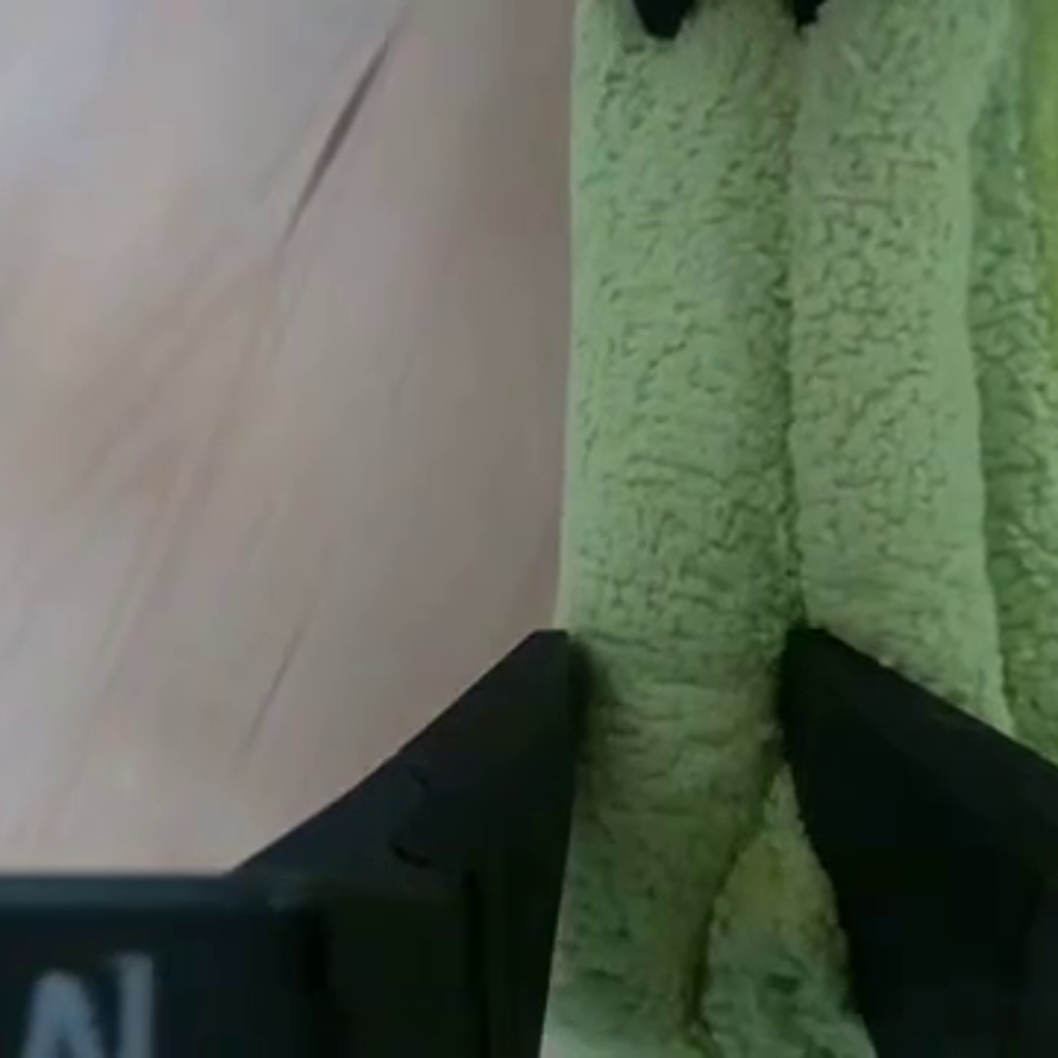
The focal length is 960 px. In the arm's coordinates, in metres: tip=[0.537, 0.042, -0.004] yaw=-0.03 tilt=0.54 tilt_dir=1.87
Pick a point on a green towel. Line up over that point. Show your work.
Green towel: pixel (941, 207)
Spot straight below the gripper: (663, 692)
Gap right in the image ≈ 0.032 m
Gap up in the image ≈ 0.053 m
Image right, in the arm's axes = (cos(yaw), sin(yaw)) = (cos(-0.03), sin(-0.03)) = (1.000, -0.030)
Image up, in the arm's axes = (-sin(yaw), cos(yaw)) = (0.030, 1.000)
Move = gap right × image right + gap up × image up = 0.032 × (1.000, -0.030) + 0.053 × (0.030, 1.000) = (0.034, 0.052) m
New position = tip + move = (0.537, 0.042) + (0.034, 0.052) = (0.571, 0.094) m
Distance to move = √(0.034² + 0.052²) = 0.062 m
Already lined up (within 0.02 m)? 0.062 ≥ 0.02, so no
